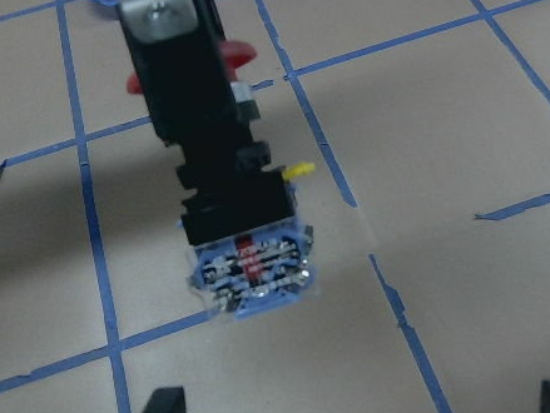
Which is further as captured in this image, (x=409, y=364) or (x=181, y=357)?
(x=181, y=357)

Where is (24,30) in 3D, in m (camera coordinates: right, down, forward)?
(-0.312, -0.220, 0.744)

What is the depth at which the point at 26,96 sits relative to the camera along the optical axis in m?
0.683

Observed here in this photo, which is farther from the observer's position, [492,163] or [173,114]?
[492,163]

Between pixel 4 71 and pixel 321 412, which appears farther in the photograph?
pixel 4 71

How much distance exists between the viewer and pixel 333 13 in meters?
0.687

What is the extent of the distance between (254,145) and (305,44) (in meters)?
0.414

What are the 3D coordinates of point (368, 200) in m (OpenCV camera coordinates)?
(0.089, -0.005, 0.550)

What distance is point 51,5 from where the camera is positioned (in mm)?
764

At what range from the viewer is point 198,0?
0.776 feet

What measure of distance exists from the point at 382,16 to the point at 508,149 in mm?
229

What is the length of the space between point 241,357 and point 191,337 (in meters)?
0.048

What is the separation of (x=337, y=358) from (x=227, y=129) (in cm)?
27.6

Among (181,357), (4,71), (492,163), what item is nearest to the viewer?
(181,357)

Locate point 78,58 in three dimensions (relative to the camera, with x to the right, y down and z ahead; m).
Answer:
(-0.233, -0.177, 0.705)

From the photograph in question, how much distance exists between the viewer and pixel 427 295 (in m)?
0.494

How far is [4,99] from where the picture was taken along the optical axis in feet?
2.253

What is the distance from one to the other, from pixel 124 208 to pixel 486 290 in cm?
34.9

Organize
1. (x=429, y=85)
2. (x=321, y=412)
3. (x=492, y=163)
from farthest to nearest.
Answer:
(x=429, y=85)
(x=492, y=163)
(x=321, y=412)

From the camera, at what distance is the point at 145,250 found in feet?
1.828

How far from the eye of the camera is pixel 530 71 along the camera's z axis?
1.978 feet

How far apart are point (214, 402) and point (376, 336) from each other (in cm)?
14.1

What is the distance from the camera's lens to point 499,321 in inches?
18.68
